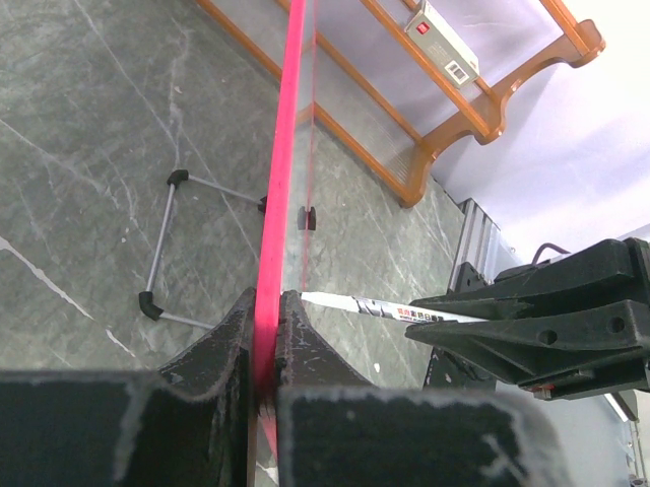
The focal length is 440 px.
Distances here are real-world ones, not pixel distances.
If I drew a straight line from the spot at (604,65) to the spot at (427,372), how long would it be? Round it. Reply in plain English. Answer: Approximately 21 inches.
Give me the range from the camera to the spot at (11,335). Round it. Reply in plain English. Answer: That's 11 inches.
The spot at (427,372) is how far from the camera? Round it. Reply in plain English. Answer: 22 inches from the camera.
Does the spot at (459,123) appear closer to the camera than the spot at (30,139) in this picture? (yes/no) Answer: No.
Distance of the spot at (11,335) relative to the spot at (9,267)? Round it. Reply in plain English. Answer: My estimate is 2 inches.
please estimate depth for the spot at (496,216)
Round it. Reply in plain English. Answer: I'd estimate 35 inches.
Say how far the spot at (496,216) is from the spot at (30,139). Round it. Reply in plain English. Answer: Straight line: 31 inches.
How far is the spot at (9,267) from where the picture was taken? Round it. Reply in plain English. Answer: Roughly 12 inches.
